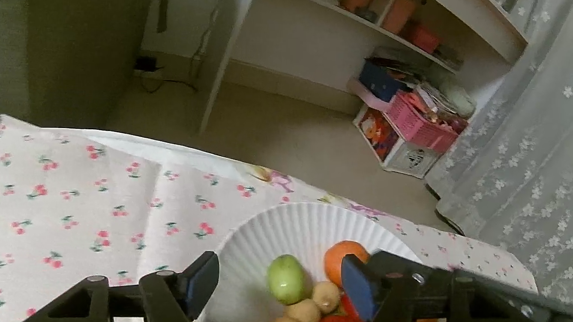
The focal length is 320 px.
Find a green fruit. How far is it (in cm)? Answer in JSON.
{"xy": [286, 272], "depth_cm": 20.4}
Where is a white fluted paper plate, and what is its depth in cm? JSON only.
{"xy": [238, 313], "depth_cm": 18.7}
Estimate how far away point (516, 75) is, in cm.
79.4
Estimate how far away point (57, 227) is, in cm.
19.8
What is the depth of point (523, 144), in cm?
78.3
